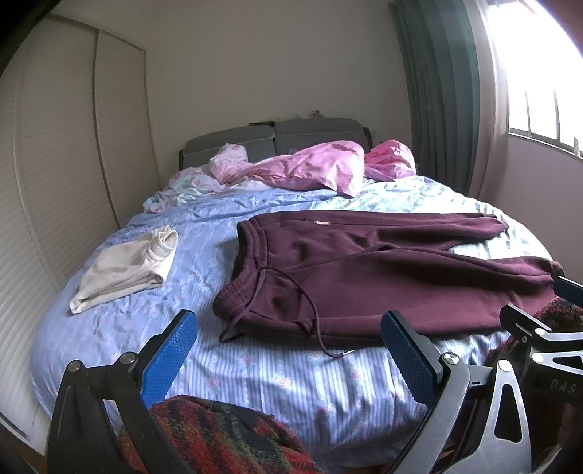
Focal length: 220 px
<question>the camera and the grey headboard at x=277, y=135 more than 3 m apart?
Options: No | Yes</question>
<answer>No</answer>
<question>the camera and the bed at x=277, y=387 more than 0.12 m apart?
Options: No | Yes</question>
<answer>Yes</answer>
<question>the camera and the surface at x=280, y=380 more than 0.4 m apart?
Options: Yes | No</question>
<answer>No</answer>
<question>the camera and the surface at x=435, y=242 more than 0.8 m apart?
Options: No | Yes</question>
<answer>No</answer>
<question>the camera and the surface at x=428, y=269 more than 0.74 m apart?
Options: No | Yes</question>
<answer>No</answer>
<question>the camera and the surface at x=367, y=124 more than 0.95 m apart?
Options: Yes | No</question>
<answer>Yes</answer>
